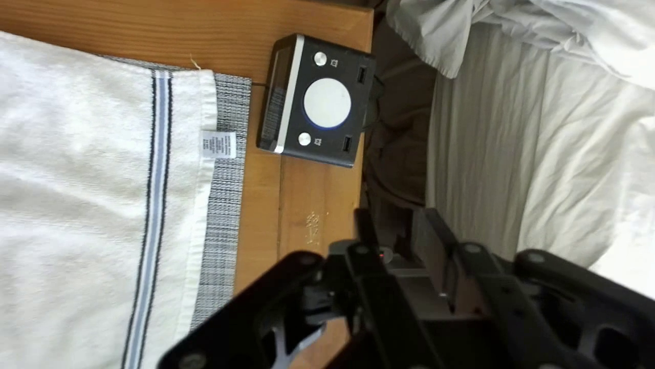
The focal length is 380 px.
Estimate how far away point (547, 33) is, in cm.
45.7
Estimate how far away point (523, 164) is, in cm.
50.5
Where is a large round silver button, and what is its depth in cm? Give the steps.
Pixel: (328, 102)
Edges: (327, 78), (327, 127)
Span in the image = 127 - 78 = 49 px
Real span ~ 3.9 cm
Distance from the camera = focal length * real span / span in the image = 380 * 3.9 / 49 = 30.2 cm
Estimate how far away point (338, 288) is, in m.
0.120
